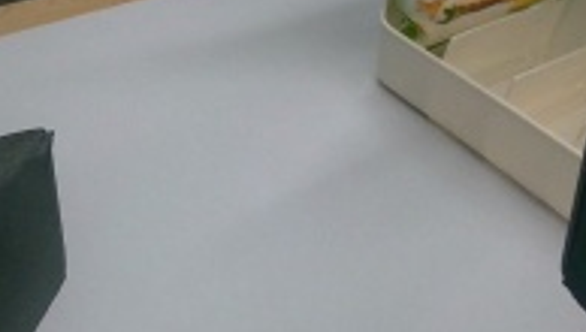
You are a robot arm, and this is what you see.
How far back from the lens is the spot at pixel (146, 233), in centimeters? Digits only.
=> 34.8
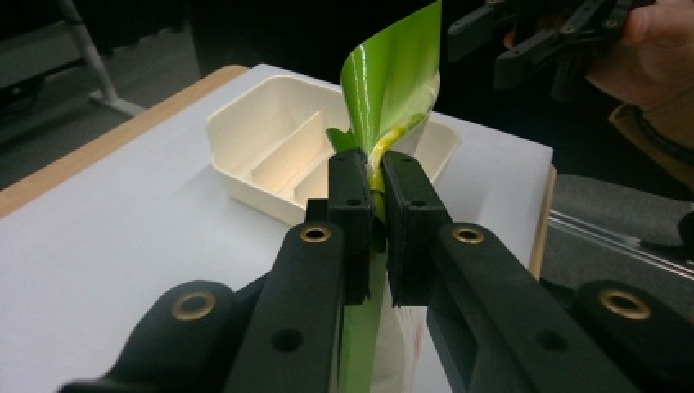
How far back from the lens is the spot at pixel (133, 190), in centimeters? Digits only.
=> 41.3
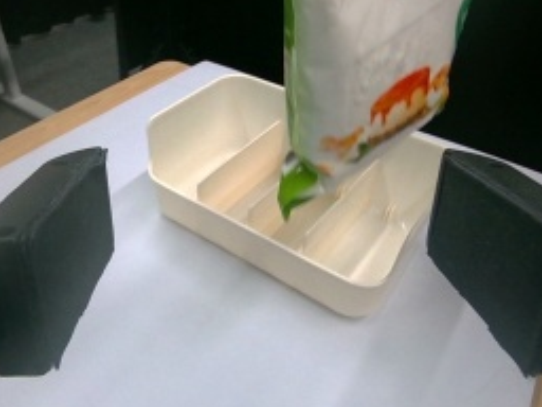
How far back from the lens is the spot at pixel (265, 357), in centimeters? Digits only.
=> 32.9
